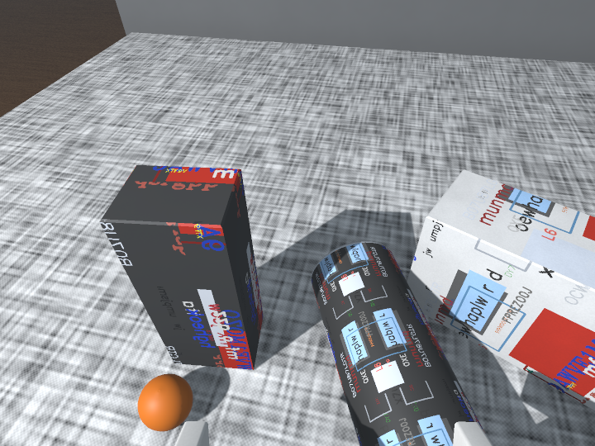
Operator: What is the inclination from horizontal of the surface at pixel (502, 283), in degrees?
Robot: 90°
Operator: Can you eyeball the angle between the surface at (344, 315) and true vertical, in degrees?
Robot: 44°
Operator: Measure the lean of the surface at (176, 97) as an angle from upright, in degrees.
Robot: 90°
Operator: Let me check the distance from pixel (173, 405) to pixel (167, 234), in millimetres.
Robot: 94 mm
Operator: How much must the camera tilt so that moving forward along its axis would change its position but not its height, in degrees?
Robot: 44°
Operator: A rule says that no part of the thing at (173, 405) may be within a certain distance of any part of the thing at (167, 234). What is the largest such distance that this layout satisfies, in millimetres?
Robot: 13 mm
